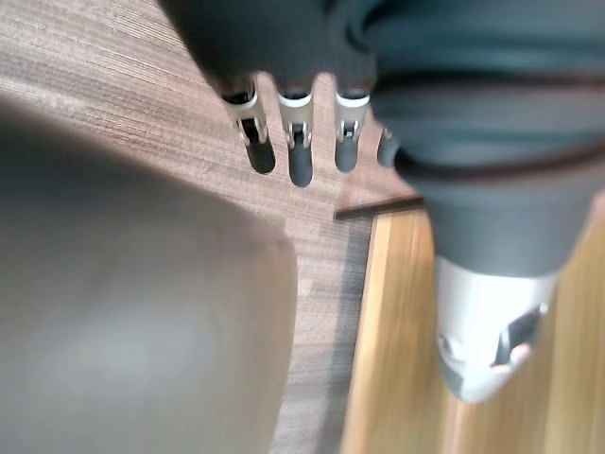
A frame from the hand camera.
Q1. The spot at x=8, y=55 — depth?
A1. ~0.342 m

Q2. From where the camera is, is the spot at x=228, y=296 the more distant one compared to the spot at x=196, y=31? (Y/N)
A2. Y

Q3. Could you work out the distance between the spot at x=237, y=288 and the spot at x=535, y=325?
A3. ~0.088 m

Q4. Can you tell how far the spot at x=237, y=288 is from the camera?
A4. ~0.107 m

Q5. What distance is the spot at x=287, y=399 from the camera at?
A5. ~0.492 m

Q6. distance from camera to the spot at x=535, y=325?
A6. ~0.060 m

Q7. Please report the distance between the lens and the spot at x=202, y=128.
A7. ~0.450 m

